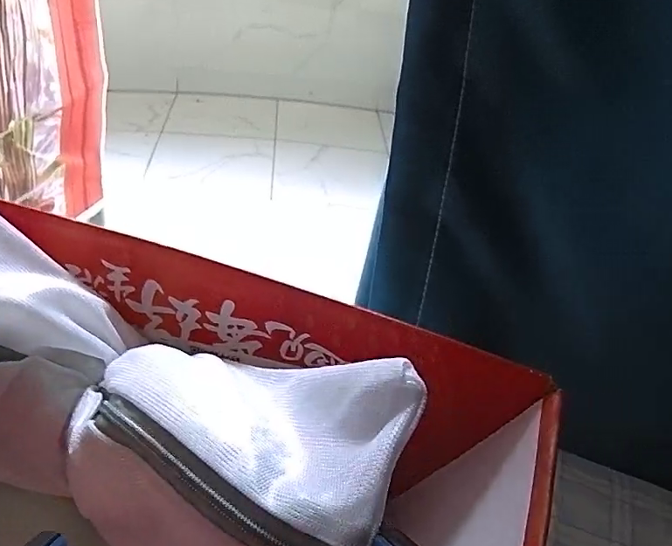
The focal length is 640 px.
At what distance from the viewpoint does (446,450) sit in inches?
10.52

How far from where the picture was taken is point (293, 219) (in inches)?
57.19

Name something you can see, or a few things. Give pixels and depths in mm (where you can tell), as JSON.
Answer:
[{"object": "open red cardboard box", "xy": [470, 364], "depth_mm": 242}, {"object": "white mesh bag", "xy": [252, 443]}]

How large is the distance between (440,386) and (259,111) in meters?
1.75

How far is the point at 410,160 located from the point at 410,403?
0.20m

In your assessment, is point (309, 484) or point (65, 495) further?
point (65, 495)

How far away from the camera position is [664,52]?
10.05 inches

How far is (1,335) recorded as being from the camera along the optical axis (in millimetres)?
214

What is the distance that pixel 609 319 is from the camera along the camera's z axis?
0.34 m

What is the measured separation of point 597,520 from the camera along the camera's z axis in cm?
35.2

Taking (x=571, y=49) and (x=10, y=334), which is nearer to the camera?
(x=10, y=334)

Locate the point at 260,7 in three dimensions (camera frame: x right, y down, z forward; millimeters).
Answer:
(-190, -790, 1810)

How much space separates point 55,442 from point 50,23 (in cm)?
74.1

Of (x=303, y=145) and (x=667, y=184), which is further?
(x=303, y=145)

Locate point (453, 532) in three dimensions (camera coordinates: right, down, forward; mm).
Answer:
(47, 95, 230)

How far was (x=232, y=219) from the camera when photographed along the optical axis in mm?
1422

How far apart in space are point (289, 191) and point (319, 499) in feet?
4.69

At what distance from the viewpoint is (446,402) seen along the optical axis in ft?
0.84
